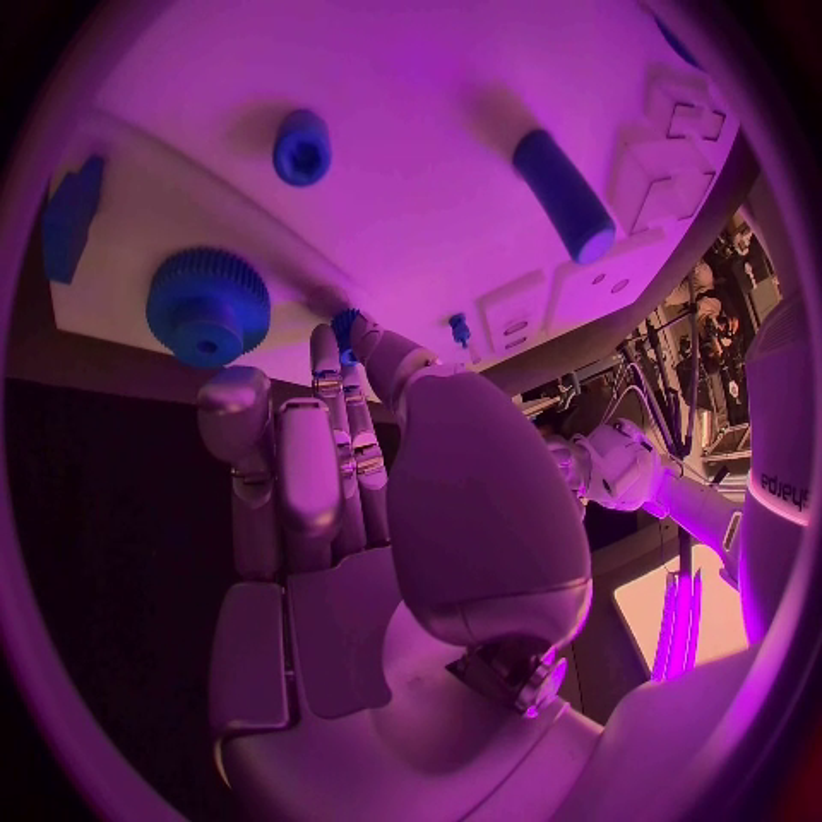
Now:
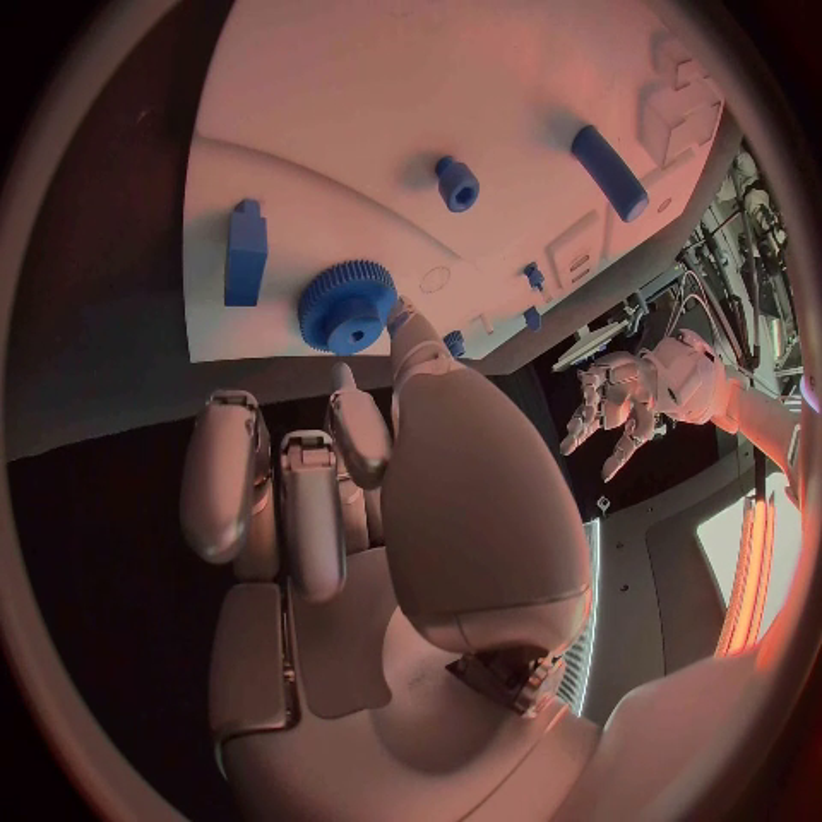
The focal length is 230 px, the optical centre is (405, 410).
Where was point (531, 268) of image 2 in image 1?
[458, 319]
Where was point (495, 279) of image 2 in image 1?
[410, 322]
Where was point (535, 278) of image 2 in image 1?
[460, 331]
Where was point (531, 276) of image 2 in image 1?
[456, 329]
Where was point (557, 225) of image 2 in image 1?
[493, 274]
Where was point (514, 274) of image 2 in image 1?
[438, 322]
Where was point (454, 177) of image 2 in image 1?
[292, 128]
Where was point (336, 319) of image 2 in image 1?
[181, 318]
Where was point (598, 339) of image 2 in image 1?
[529, 410]
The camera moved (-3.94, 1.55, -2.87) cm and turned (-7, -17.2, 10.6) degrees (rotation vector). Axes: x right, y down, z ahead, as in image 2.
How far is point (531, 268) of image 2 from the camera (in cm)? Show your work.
Same point in image 1: (458, 319)
Lens distortion: too large to triangulate
Estimated depth ≈ 17.5 cm
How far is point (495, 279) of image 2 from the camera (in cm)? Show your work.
Same point in image 1: (410, 322)
Lens distortion: too large to triangulate
Estimated depth ≈ 18.0 cm
